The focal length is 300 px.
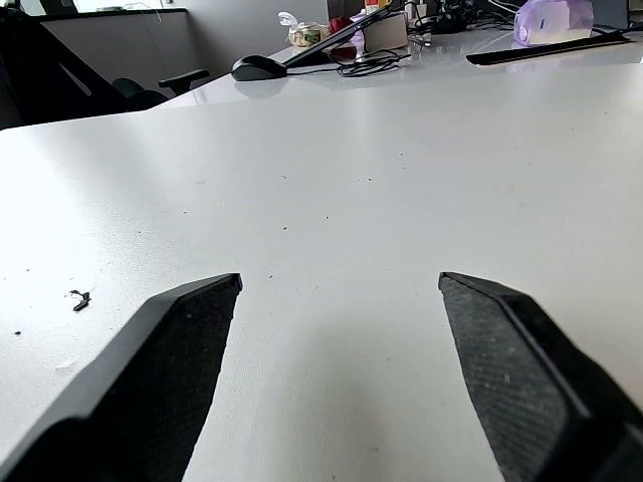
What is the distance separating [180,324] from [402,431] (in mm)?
67

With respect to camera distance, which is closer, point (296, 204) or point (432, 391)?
point (432, 391)

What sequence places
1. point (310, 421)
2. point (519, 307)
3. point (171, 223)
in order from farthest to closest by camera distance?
point (171, 223), point (310, 421), point (519, 307)

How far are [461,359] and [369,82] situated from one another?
460mm

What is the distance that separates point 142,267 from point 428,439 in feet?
0.520

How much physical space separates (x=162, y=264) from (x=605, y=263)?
208 mm

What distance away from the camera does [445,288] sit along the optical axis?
0.325ft

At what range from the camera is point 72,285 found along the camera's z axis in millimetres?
159

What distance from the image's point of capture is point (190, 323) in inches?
2.84

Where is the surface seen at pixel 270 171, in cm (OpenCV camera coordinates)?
(-4.9, -7.3, 24.6)

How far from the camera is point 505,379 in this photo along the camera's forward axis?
0.064 meters

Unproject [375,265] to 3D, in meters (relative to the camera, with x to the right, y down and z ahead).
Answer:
(0.021, 0.002, 0.144)

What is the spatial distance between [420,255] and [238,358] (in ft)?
0.301

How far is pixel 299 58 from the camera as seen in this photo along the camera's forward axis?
2.089ft

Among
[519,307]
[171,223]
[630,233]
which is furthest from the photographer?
[171,223]

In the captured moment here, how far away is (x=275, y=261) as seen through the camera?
15.6 cm

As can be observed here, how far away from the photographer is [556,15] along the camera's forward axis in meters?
0.445

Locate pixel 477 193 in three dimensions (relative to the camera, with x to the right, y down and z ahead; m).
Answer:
(0.085, -0.040, 0.178)

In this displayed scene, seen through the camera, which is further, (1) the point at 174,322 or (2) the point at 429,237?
(2) the point at 429,237

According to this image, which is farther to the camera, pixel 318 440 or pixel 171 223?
pixel 171 223

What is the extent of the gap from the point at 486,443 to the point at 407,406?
0.072 feet

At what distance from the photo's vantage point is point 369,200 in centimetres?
19.0

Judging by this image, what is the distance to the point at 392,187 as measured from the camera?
0.199m
